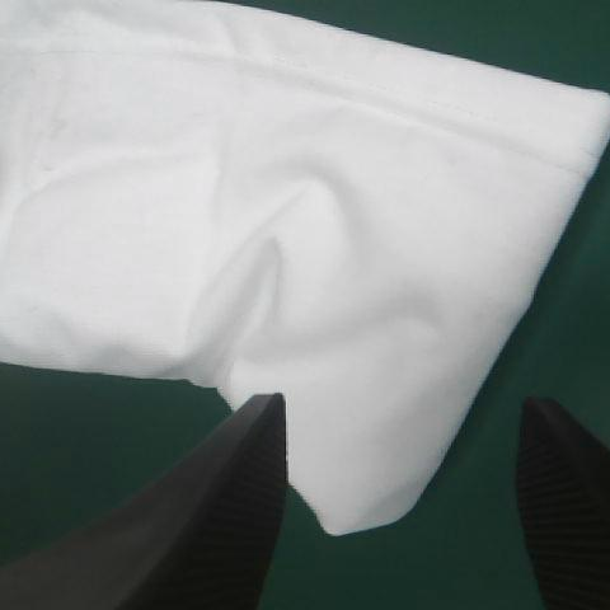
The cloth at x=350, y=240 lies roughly 11.3cm from the fingertips.
